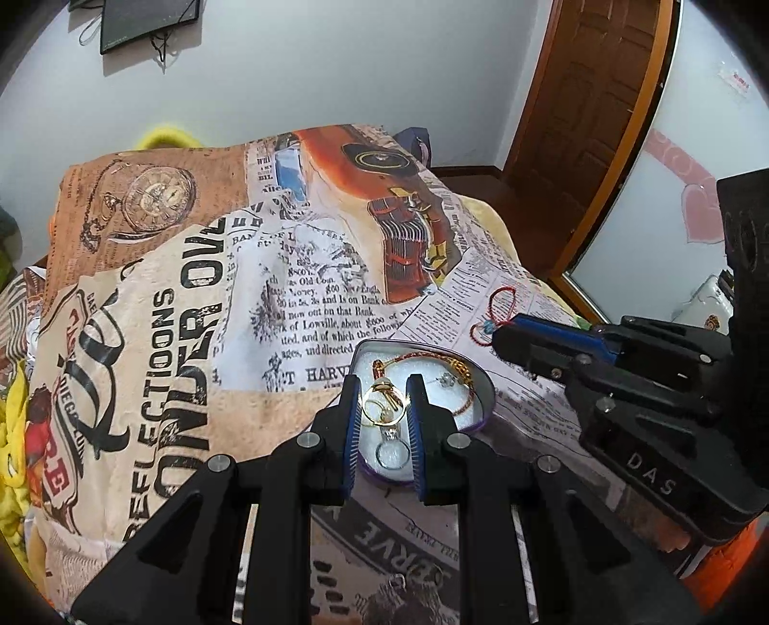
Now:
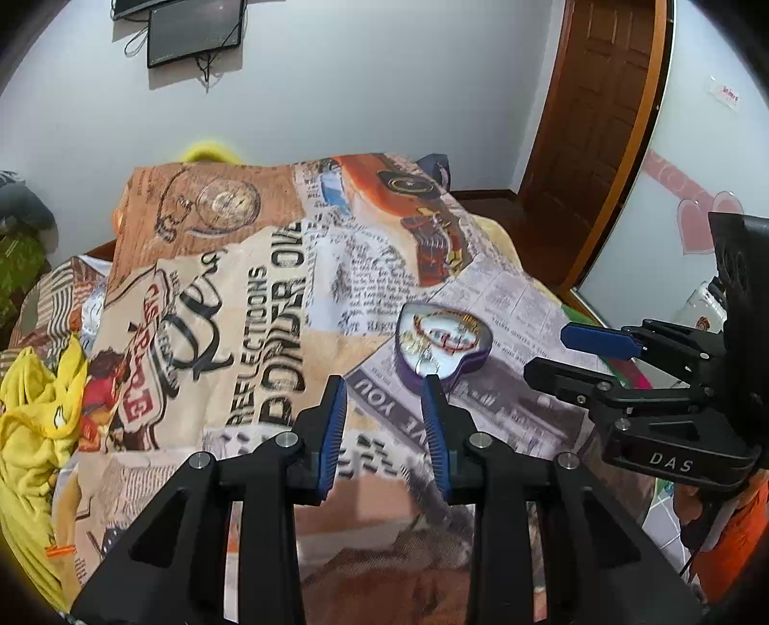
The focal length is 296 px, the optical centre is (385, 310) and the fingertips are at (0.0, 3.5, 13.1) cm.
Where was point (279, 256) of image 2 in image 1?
[190, 271]
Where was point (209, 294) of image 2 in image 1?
[110, 332]
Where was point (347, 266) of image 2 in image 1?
[281, 281]
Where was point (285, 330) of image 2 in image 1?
[187, 393]
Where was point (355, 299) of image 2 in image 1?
[291, 333]
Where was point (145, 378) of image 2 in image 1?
[57, 445]
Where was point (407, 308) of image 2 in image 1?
[366, 347]
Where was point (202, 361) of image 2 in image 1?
[100, 431]
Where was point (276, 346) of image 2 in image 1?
[171, 424]
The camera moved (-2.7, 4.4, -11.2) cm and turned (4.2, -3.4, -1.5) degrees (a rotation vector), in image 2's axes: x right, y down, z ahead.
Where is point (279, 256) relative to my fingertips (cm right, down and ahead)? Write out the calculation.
Match in image 1: (190, 271)
Lens distortion: too large to triangulate
Depth ~ 34.0 cm
Right of the camera ~ -13.0 cm
Down from the camera ~ -6.6 cm
Offset = (right, down, depth) - fingertips = (-13.0, -6.6, 34.0) - (0.0, 3.5, 13.1) = (-13.0, -10.1, 20.9) cm
Between the fingers? no
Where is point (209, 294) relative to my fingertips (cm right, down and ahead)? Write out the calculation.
Match in image 1: (110, 332)
Lens distortion: too large to triangulate
Depth ~ 29.5 cm
Right of the camera ~ -20.2 cm
Down from the camera ~ -1.8 cm
Offset = (right, down, depth) - fingertips = (-20.2, -1.8, 29.5) - (0.0, 3.5, 13.1) = (-20.2, -5.3, 16.4) cm
Between the fingers? no
